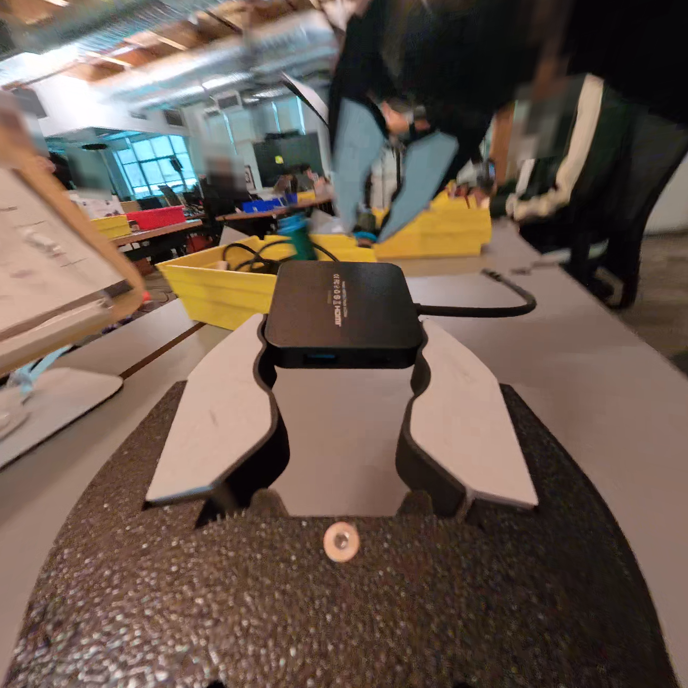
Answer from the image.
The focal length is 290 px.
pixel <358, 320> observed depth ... 0.115 m.
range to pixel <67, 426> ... 0.297 m.
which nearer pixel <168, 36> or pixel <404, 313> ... Pixel <404, 313>.
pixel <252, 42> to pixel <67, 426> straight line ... 6.520 m.
